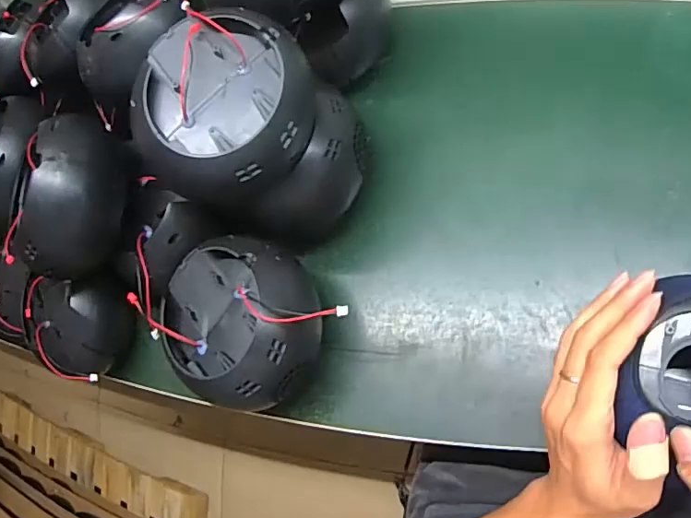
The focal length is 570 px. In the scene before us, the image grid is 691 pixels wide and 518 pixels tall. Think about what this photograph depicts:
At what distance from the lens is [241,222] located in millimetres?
447

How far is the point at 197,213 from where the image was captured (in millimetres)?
443

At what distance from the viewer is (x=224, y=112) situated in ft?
1.19

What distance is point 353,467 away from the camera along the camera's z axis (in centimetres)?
126.2

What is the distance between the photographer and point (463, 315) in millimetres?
420

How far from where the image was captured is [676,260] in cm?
36.2

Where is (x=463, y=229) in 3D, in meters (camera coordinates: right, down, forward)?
(0.093, -0.023, 0.440)

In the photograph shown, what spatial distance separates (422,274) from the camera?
444 millimetres

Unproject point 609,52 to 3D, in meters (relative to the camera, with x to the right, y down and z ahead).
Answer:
(0.221, -0.182, 0.430)

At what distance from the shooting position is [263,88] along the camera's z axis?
0.35 metres

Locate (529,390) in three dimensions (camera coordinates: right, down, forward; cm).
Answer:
(12.9, 9.7, 38.9)

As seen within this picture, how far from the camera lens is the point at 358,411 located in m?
0.44

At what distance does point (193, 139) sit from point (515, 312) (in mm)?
259
